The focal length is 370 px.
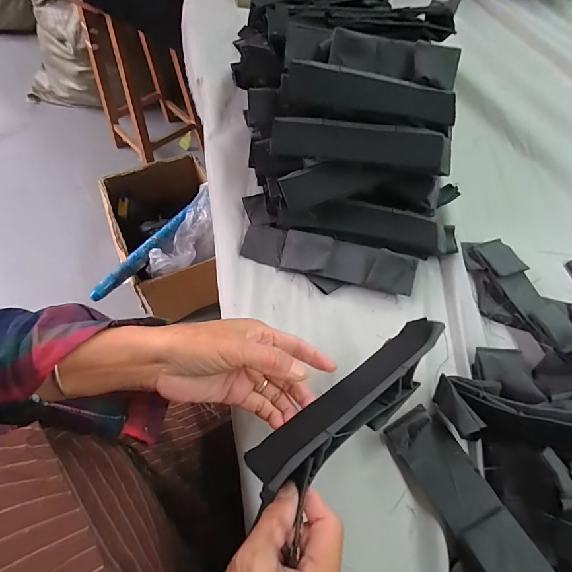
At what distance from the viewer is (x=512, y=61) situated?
68.9 centimetres

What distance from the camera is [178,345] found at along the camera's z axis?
26.2 centimetres

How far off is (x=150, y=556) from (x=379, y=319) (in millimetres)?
302

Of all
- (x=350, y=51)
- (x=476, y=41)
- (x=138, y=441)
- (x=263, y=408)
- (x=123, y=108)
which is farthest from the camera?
(x=123, y=108)

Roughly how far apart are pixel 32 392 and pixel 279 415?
18.9 cm

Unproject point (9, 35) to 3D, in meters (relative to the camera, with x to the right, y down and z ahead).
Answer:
(-1.349, -1.220, 1.794)

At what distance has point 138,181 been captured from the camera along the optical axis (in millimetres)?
1108

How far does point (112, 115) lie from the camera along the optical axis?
4.915 feet

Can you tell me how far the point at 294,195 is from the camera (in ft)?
1.341

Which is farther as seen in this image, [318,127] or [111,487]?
[318,127]

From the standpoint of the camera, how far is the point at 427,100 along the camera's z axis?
405 millimetres

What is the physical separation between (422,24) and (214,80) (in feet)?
1.050

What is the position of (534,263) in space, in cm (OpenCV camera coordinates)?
(30.8, -2.7, 45.6)

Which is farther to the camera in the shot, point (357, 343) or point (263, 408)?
point (357, 343)

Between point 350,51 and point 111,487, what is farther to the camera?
point 350,51

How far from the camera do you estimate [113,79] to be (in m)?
1.399

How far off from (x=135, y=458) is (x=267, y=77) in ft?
1.475

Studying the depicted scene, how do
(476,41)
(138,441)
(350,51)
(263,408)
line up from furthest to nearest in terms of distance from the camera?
(476,41), (350,51), (138,441), (263,408)

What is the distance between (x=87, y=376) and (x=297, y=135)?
308 millimetres

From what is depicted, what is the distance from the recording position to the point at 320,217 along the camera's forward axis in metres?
0.420

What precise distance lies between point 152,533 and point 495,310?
40.6 centimetres

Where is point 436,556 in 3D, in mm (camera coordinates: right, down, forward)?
(125, 225, 305)

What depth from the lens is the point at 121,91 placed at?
4.764ft
